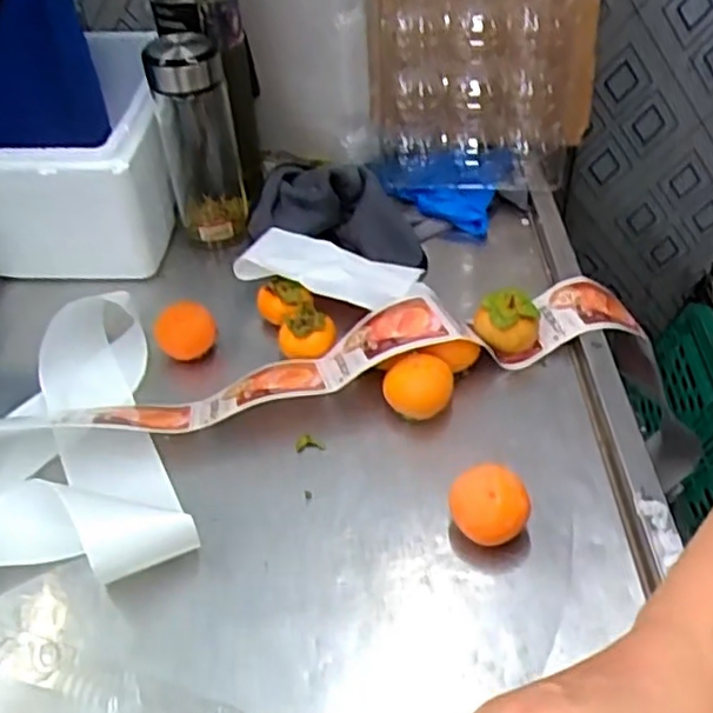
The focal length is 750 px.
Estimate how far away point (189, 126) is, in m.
0.647
